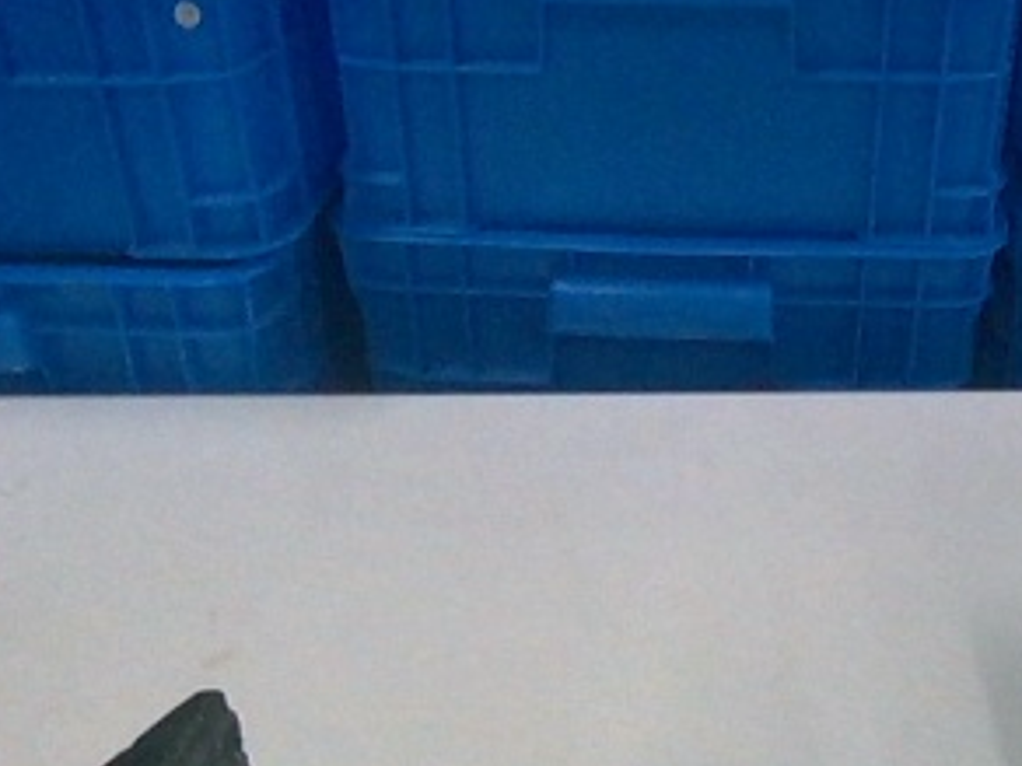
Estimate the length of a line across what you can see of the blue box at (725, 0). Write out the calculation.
Physical size ~ 28.8 cm
Opposite edges: (330, 0), (1016, 0)
Apparent size = 1016 - 330 = 686 px
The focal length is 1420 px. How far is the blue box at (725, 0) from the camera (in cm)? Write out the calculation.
Depth = focal length * physical size / apparent size = 1420 * 28.8 / 686 = 59.6 cm
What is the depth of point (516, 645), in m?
0.485
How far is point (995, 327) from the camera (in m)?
0.737
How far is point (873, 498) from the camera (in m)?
0.560
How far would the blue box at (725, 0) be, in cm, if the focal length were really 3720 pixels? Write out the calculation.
Depth = focal length * physical size / apparent size = 3720 * 28.8 / 686 = 156.2 cm
